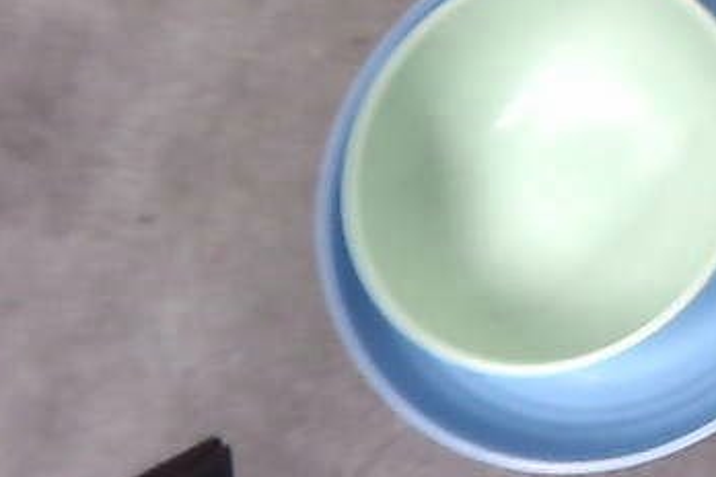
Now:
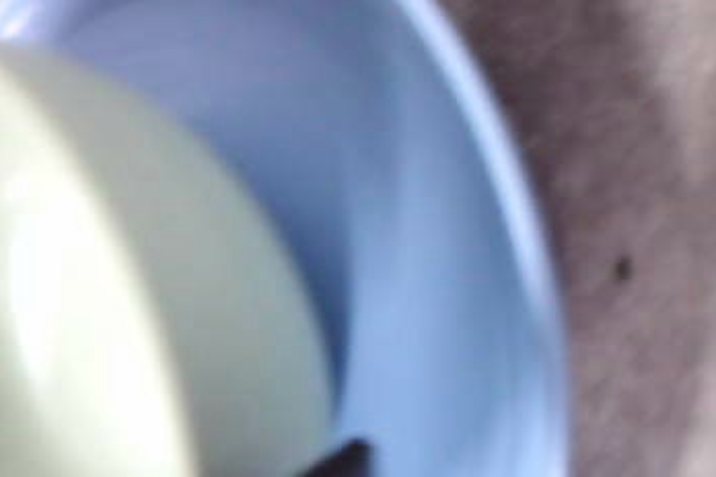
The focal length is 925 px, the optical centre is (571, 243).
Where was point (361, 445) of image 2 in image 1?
on the gripper
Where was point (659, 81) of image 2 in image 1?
out of view
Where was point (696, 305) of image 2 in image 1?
out of view
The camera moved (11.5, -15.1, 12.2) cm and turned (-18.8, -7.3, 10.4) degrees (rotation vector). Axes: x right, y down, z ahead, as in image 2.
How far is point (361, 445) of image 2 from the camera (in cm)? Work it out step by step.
Same point in image 1: it moves with the camera, so can't triangulate
Estimated depth ≈ 11.9 cm
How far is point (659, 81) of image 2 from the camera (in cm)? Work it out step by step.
Same point in image 1: out of view, so can't triangulate
Estimated depth ≈ 14.4 cm
